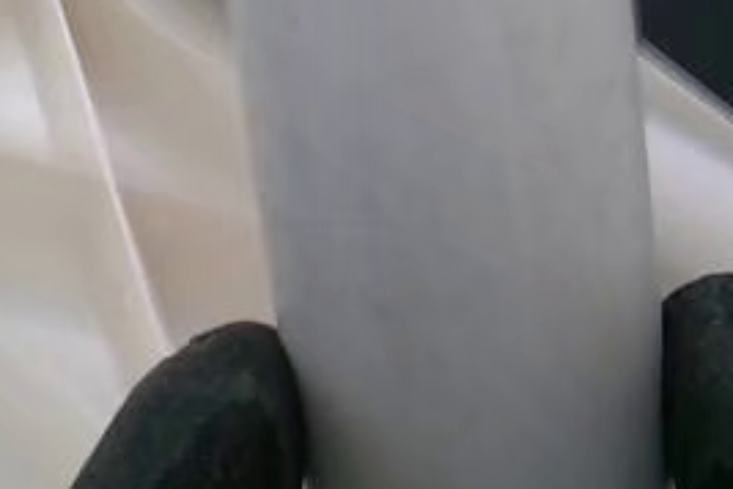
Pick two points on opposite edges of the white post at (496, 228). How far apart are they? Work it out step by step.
Actual size ~ 3.1 cm
Edges: (273, 253), (649, 211)
Size in the image = sqrt((649 - 273)**2 + (253 - 211)**2) = 378 px
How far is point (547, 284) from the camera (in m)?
0.085
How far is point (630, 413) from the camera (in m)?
0.089
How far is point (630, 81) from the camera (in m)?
0.090
